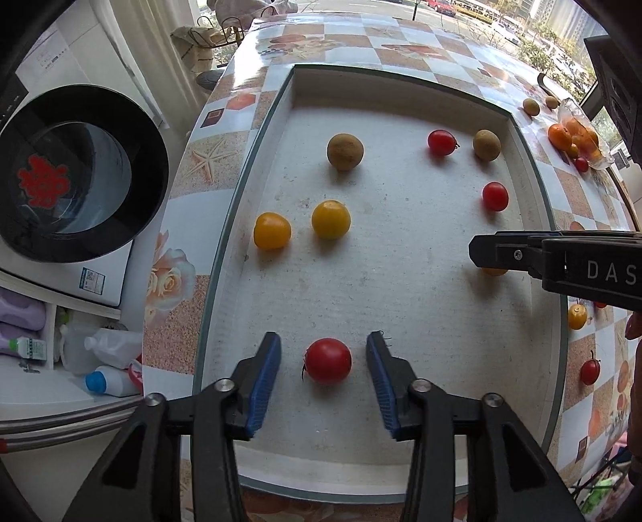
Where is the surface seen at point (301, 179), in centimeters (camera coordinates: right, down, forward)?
(-1.5, -6.4, 15.8)

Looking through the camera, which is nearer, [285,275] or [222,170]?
[285,275]

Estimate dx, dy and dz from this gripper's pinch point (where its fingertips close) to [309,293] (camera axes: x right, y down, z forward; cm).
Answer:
(-0.8, -2.4, 0.7)

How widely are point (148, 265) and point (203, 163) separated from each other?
2.477 ft

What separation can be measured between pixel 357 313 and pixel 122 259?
90.2 cm

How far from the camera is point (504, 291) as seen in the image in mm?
135

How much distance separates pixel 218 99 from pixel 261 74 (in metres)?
0.058

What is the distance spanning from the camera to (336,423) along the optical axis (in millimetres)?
118

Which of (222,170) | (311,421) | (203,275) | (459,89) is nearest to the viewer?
(311,421)

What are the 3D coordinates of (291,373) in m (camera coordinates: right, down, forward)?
(-0.018, 0.053, 0.126)

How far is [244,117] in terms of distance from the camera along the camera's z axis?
0.183 m

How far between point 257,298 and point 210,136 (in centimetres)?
15.5

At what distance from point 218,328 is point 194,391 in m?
0.035

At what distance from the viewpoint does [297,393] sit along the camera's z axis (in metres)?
0.123

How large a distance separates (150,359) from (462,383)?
0.201 meters

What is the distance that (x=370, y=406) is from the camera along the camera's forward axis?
0.392ft

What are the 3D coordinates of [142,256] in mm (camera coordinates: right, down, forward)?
(-657, -66, 721)

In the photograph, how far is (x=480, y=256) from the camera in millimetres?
123

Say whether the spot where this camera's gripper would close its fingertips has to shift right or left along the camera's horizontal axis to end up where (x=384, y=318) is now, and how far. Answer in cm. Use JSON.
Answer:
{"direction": "right", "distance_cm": 3.4}

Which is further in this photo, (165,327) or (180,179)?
(180,179)

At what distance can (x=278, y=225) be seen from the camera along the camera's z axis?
5.22 inches

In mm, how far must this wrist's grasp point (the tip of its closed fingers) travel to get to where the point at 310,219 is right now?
72

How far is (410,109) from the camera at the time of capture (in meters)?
0.178

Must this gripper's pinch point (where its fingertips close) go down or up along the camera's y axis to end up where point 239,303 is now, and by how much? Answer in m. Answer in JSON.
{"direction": "up", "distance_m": 0.018}

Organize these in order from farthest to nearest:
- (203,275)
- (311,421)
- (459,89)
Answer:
(459,89) > (203,275) > (311,421)

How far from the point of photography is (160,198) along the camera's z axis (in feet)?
1.469

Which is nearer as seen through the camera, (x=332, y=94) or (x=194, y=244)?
(x=194, y=244)
